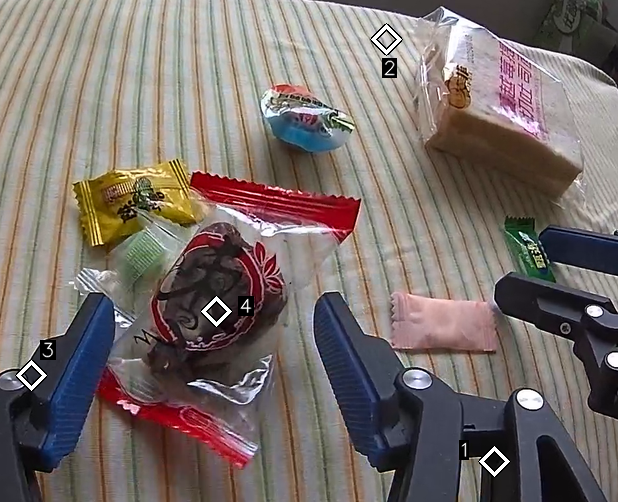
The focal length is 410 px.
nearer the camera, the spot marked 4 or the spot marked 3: the spot marked 3
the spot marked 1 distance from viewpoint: 7.1 cm
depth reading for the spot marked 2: 24.6 cm
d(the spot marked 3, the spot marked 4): 4.9 cm
